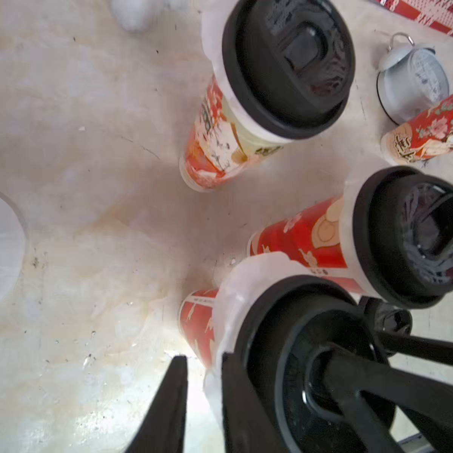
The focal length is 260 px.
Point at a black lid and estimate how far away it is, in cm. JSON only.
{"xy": [288, 54], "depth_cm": 14.2}
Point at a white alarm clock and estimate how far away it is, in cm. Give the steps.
Location: (412, 77)
Edges: (377, 89), (437, 59)
Size in the image = √((437 − 377)² + (89 − 59)²) = 67 px
Real size ≈ 11.3 cm
Depth = focal length × real size ÷ size in the image = 260 × 11.3 ÷ 67 = 43.9 cm
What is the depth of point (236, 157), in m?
0.204
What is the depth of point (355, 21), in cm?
47.8
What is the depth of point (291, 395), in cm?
11.0
